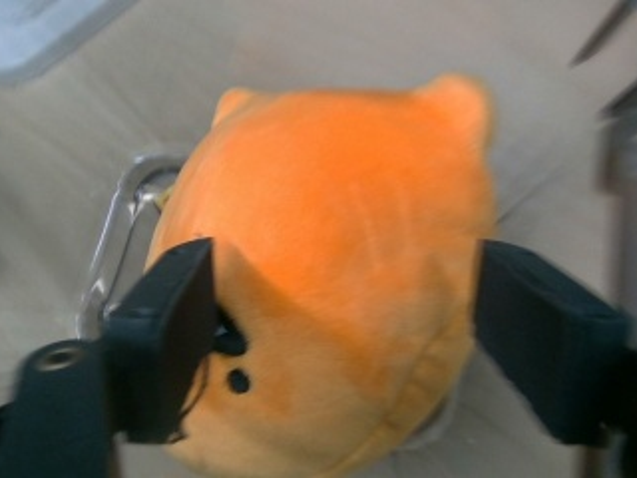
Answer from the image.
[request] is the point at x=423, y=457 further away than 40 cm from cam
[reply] no
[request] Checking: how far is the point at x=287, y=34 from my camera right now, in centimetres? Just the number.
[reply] 26.3
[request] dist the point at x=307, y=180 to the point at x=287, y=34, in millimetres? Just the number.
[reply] 191
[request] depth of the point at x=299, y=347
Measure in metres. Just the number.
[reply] 0.101
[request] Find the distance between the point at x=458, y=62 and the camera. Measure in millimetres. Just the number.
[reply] 244
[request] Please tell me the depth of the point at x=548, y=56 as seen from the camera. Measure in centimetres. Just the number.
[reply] 23.8
